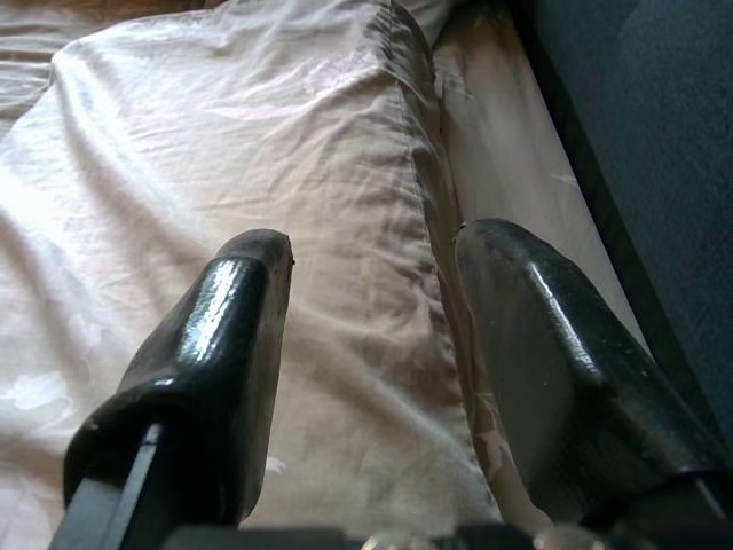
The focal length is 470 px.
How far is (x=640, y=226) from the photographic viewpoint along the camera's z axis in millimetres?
338

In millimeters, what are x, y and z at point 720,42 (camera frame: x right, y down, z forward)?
(196, -125, 250)

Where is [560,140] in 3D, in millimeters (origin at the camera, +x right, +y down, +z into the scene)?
(220, -145, 509)

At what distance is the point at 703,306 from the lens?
0.874 feet

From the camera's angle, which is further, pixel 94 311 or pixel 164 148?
pixel 164 148

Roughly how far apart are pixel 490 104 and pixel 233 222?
1.349 ft

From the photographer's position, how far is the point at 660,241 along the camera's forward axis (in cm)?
31.2

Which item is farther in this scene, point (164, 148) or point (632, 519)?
point (164, 148)

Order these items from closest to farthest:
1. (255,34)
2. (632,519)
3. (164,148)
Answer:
(632,519)
(164,148)
(255,34)

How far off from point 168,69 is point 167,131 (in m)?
0.110

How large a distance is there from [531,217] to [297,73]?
247 millimetres

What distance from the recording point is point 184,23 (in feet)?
1.535

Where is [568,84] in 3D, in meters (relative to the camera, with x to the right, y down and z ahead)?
(0.216, -0.196, 0.480)

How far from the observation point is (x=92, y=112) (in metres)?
0.363

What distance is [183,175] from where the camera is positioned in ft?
0.937

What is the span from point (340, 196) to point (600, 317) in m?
0.203

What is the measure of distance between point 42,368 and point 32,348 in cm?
1.6

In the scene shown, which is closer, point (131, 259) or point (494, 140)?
point (131, 259)

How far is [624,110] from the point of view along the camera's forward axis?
356mm

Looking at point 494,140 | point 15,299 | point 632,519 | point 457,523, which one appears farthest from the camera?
point 494,140

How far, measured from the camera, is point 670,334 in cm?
30.4

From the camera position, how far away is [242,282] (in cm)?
7.0

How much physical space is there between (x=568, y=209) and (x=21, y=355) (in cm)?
43.2
